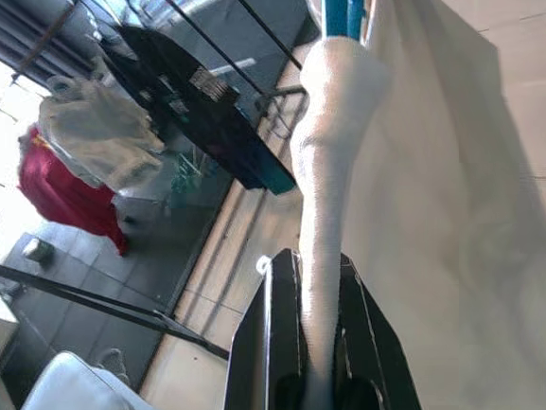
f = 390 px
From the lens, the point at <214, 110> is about forty inches away.
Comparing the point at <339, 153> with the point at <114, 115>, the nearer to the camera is the point at <339, 153>.
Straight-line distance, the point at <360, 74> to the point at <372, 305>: two inches.
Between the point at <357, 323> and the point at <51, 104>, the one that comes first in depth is the point at <357, 323>.
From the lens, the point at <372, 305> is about three inches away.
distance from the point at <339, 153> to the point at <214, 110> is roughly thirty-eight inches
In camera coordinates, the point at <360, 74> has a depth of four inches.
